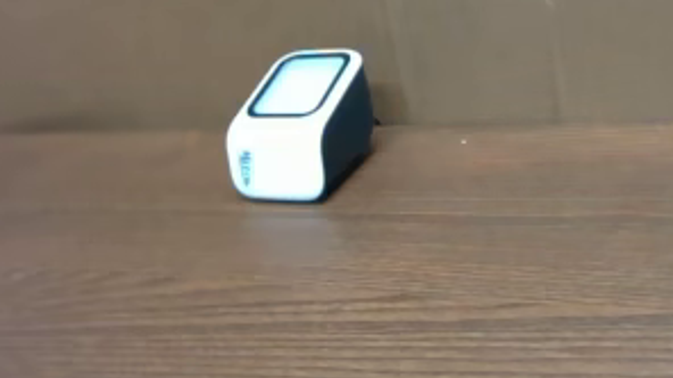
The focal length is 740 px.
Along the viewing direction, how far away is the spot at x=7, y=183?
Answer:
80.5 cm.
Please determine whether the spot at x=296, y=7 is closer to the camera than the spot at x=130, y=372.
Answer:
No.
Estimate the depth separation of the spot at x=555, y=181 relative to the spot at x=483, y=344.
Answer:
14.1 cm.
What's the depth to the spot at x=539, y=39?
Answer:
60.2 cm.
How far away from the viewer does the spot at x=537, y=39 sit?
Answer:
60.3 cm.
